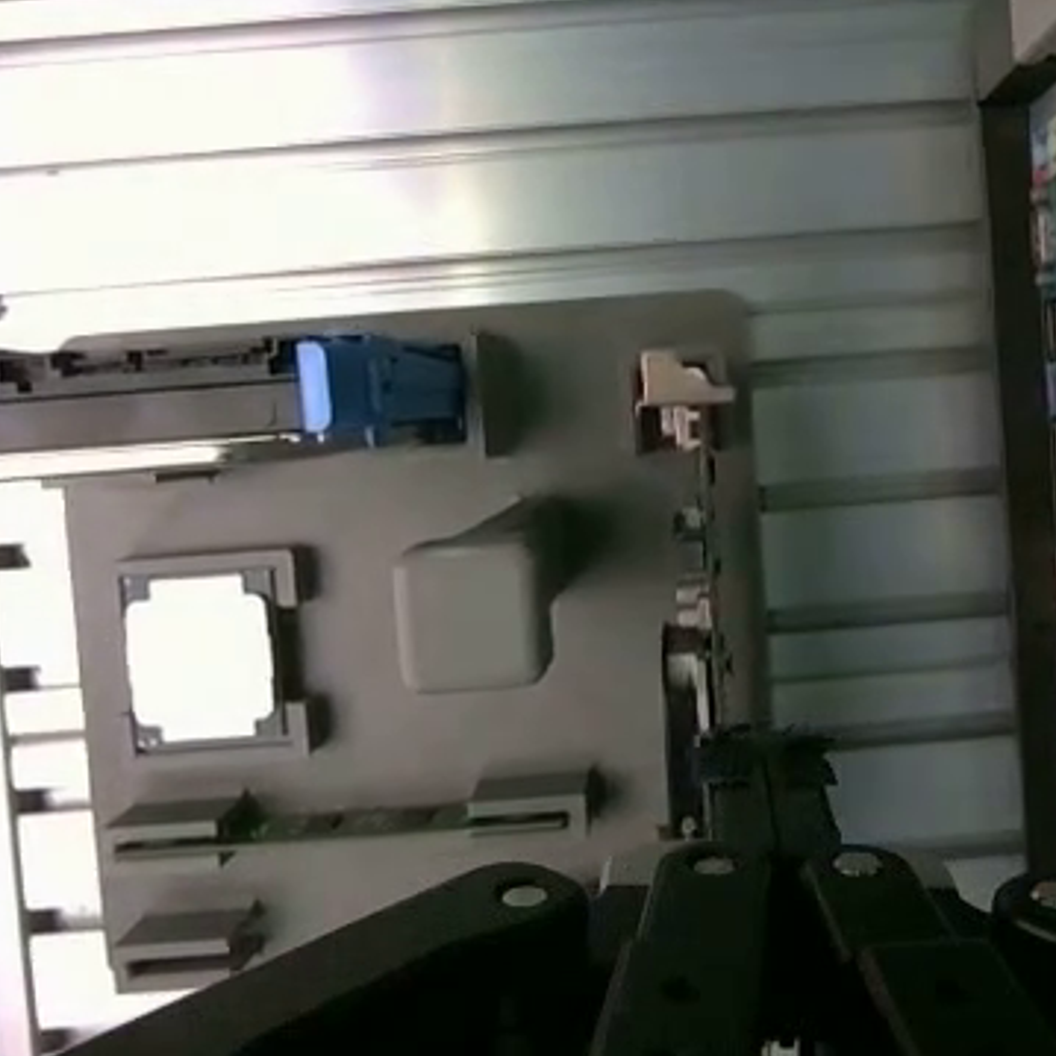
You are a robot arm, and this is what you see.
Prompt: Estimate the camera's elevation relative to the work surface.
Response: 366 mm

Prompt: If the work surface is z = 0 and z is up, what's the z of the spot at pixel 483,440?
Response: 39 mm

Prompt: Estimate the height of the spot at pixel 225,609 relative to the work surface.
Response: 19 mm

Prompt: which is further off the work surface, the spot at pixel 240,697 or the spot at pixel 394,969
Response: the spot at pixel 394,969

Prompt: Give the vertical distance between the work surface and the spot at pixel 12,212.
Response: 0 mm

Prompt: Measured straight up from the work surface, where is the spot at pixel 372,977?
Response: 278 mm

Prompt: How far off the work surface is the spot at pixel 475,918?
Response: 269 mm

